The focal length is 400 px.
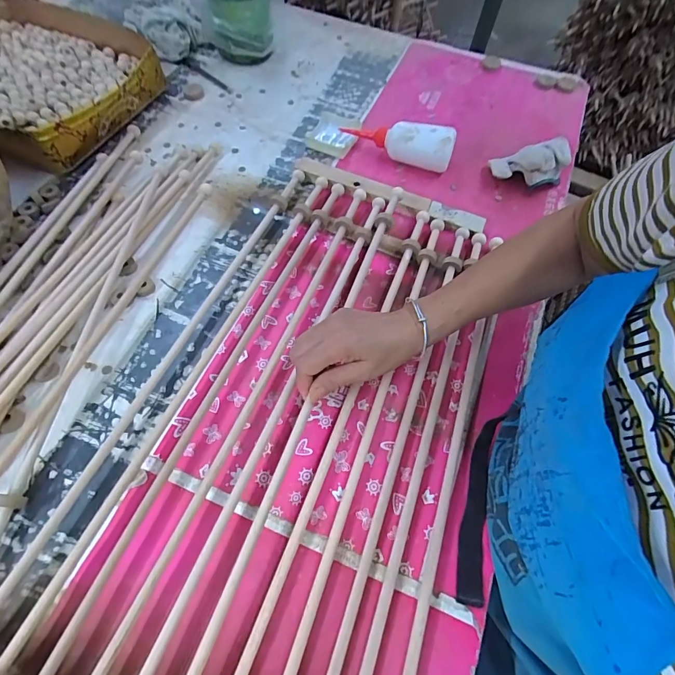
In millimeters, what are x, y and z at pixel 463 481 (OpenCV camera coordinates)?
(128, 146, 406)

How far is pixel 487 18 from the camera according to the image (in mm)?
862

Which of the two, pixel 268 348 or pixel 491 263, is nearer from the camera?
pixel 491 263

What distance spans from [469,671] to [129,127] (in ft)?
2.661

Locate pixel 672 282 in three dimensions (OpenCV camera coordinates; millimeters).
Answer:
(201, -33, 240)

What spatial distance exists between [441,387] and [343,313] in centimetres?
14.3

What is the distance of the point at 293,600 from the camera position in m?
0.358

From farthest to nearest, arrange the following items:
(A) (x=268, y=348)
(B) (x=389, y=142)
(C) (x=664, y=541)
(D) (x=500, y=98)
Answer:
(D) (x=500, y=98) > (B) (x=389, y=142) > (A) (x=268, y=348) > (C) (x=664, y=541)

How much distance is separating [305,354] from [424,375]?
151mm

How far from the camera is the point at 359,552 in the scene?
14.83 inches

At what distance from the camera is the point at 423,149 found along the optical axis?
0.602 meters

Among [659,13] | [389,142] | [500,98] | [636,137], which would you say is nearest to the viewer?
[389,142]

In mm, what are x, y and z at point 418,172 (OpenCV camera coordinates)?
(125, -257, 621)

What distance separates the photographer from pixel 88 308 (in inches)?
19.25

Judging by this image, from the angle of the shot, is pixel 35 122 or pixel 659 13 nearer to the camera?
pixel 35 122

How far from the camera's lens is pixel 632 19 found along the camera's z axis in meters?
1.134

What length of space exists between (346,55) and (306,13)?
0.181 m

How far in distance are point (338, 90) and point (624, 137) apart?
1.195 metres

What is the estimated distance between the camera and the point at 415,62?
2.524ft

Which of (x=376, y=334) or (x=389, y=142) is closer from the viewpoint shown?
(x=376, y=334)

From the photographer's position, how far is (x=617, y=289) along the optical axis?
276 mm

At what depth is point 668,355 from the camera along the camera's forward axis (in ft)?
0.726

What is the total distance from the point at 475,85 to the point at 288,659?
89.5cm
